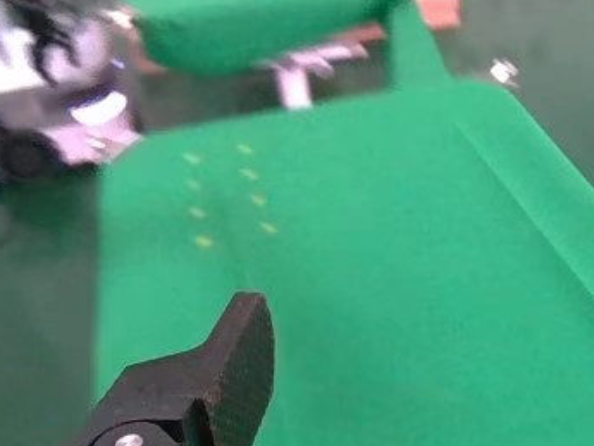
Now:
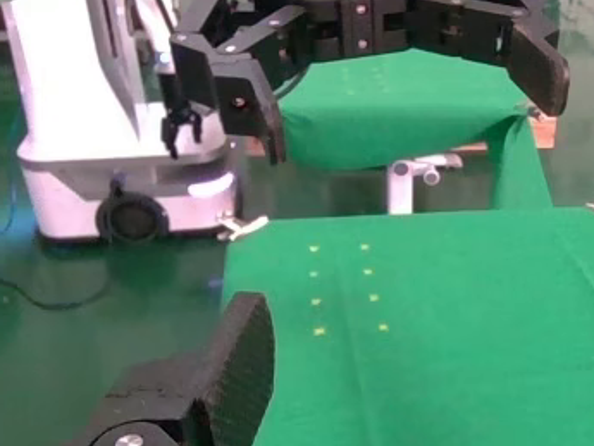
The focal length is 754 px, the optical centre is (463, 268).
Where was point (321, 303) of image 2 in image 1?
[204, 217]
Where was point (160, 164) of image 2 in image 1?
[39, 94]
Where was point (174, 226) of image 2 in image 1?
[70, 158]
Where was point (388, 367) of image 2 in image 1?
[277, 273]
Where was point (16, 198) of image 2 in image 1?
out of view
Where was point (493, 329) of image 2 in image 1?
[383, 219]
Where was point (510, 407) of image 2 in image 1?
[404, 294]
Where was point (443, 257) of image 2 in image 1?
[329, 151]
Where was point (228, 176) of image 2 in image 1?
[117, 97]
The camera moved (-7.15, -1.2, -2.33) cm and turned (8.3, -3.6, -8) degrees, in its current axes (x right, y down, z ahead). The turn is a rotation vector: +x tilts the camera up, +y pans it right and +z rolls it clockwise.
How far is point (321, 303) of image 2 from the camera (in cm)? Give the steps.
Match in image 1: (204, 217)
Lens distortion: small
With the camera's turn undone = (204, 217) rotated by (-8.3, 3.6, 8) degrees = (258, 294)
Shift in x = 258 - 321 = -63 px
Pixels from centre = 258 - 463 = -205 px
Depth = (focal length * move right - pixels from centre * move ahead) / shift = (754 * (-7.15) - (-205) * (-2.33)) / (-63) = (-5391.1 - 477.65) / (-63) = -5868.75 / (-63) = 93.2 cm
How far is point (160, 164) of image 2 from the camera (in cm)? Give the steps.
Match in image 1: (39, 94)
Lens distortion: small
With the camera's turn undone = (39, 94) rotated by (-8.3, 3.6, 8) degrees = (129, 159)
Shift in x = 129 - 160 = -31 px
Pixels from centre = 129 - 463 = -334 px
Depth = (focal length * move right - pixels from centre * move ahead) / shift = (754 * (-7.15) - (-334) * (-2.33)) / (-31) = (-5391.1 - 778.22) / (-31) = -6169.32 / (-31) = 199.0 cm
